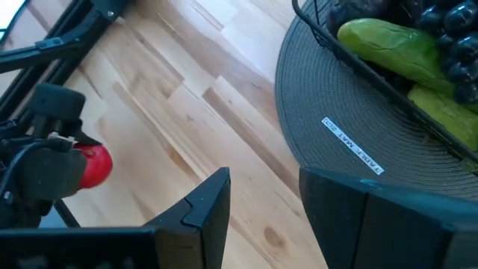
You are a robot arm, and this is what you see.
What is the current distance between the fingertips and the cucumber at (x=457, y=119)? 0.219 m
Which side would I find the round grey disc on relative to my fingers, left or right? right
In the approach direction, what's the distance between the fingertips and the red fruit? 0.182 m
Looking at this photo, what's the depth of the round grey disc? 0.325 m
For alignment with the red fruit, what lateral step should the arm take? left: 0.200 m
